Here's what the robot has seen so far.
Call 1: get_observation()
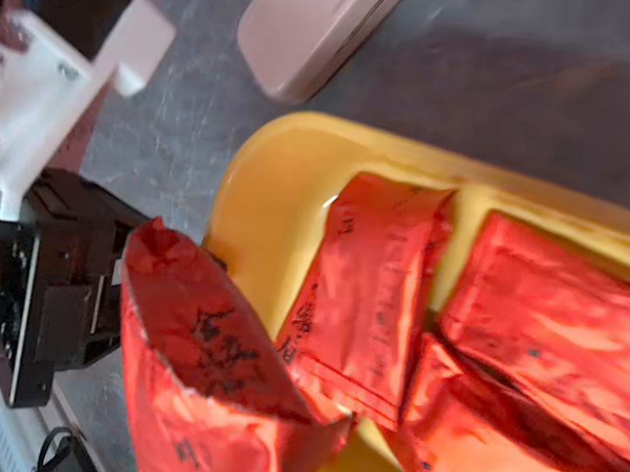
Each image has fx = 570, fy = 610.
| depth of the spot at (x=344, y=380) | 26.3 cm |
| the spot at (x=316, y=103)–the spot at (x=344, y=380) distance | 16.3 cm |
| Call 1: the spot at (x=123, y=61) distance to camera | 19.7 cm |
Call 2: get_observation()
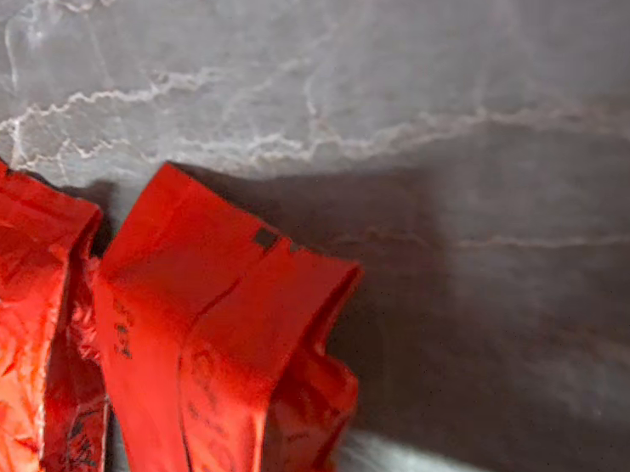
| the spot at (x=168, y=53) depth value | 10.6 cm |
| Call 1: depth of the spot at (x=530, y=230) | 23.2 cm |
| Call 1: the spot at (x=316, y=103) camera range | 35.1 cm |
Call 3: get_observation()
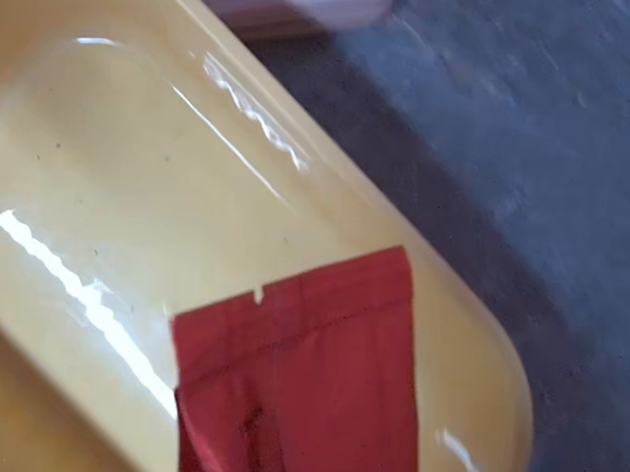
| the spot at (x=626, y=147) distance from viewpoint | 32.4 cm |
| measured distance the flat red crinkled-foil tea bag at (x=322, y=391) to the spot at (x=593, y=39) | 30.9 cm |
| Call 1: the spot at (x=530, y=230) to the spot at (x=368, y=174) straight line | 7.5 cm |
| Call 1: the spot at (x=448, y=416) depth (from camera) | 23.3 cm |
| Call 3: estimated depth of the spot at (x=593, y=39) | 33.9 cm |
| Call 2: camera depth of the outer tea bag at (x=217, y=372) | 8.5 cm |
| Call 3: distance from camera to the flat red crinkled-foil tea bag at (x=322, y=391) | 9.8 cm |
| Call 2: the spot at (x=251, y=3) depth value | 9.6 cm |
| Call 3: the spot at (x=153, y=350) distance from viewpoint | 23.4 cm |
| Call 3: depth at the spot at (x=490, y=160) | 31.1 cm |
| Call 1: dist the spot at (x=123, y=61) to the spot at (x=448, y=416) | 17.7 cm |
